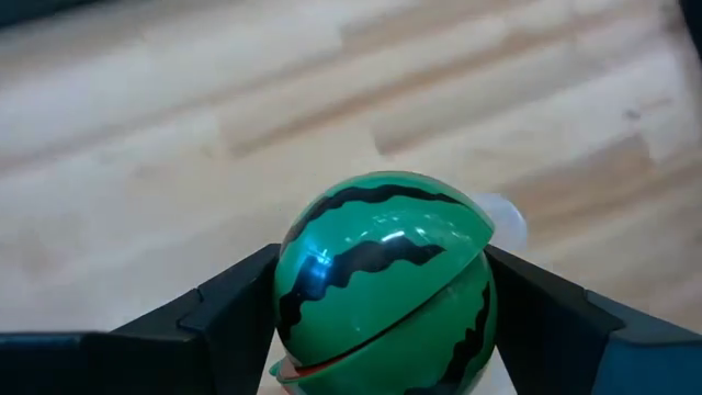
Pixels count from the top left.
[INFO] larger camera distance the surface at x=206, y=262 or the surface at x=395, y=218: surface at x=206, y=262
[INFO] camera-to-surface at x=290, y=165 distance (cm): 28.4
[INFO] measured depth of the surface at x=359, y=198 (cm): 8.4
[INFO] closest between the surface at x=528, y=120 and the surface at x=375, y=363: surface at x=375, y=363
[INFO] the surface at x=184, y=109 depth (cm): 27.4
